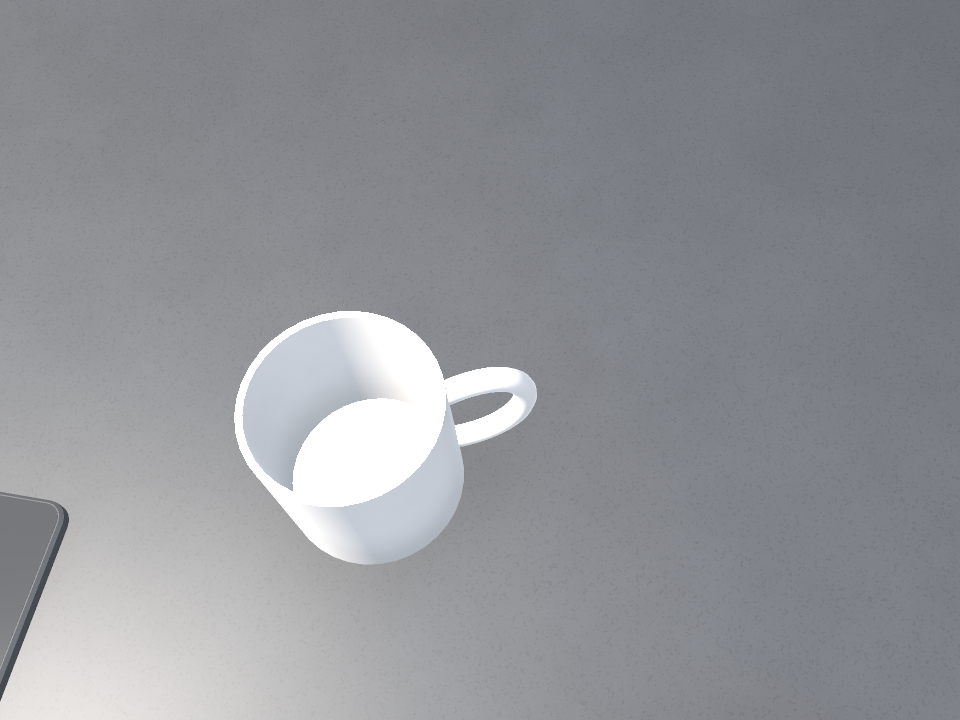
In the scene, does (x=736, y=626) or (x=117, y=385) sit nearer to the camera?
(x=736, y=626)

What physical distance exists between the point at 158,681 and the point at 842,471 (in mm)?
308

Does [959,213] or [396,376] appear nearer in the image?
[396,376]

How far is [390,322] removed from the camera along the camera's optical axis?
0.371 metres

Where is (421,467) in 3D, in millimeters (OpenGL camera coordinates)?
(-21, -39, -346)

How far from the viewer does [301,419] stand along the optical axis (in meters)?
0.422

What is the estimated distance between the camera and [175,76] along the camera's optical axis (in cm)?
54.8

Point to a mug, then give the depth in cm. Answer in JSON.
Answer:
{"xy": [363, 431], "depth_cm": 43.6}

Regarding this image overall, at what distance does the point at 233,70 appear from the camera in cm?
54.7

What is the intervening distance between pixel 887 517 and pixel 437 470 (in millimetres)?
198

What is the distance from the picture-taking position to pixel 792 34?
0.531 meters

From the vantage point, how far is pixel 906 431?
1.387 ft

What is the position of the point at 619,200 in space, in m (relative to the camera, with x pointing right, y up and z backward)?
(0.072, 0.083, -0.489)

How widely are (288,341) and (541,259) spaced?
15.4cm

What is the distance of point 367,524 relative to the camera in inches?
14.22

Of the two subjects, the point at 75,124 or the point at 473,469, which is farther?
the point at 75,124

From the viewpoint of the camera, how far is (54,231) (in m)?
0.504
